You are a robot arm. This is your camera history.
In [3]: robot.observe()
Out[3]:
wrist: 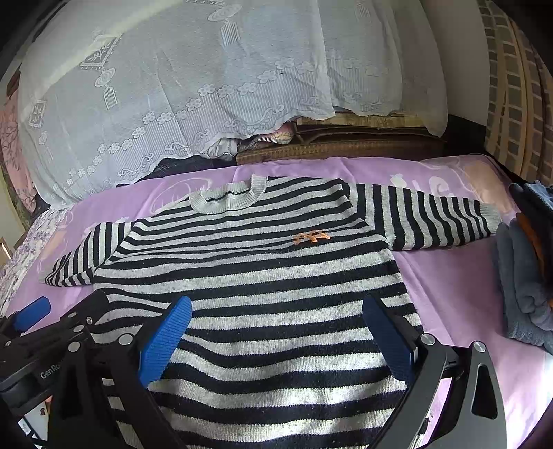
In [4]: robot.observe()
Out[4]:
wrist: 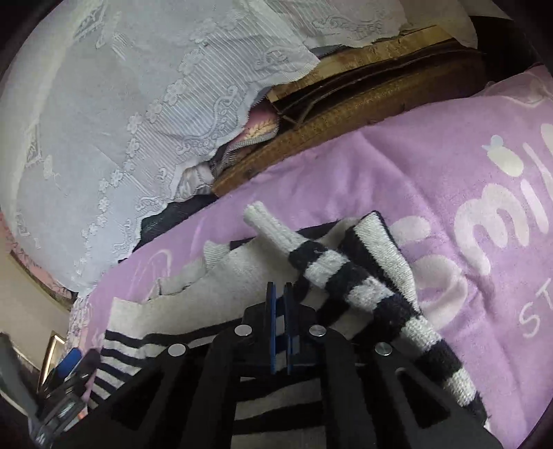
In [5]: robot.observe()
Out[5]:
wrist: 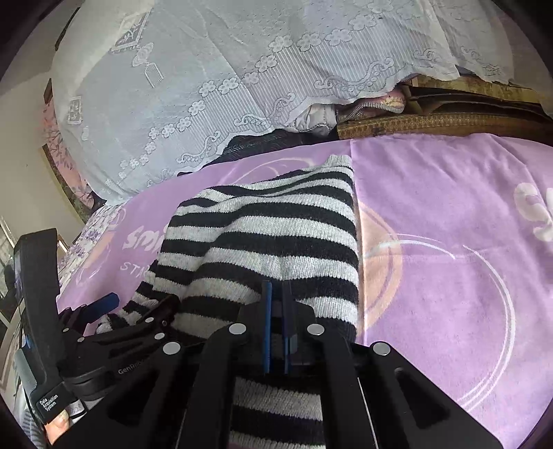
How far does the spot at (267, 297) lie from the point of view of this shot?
10.3 centimetres, roughly.
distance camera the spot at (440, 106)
Close to 31.8 centimetres.
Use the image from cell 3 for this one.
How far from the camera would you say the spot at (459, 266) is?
It's roughly 20.5 centimetres from the lens.
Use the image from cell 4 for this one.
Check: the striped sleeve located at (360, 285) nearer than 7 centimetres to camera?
no
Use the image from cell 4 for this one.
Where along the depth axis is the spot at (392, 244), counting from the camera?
Close to 10.1 centimetres.
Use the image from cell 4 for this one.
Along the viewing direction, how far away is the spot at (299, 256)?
That's 11.6 centimetres.
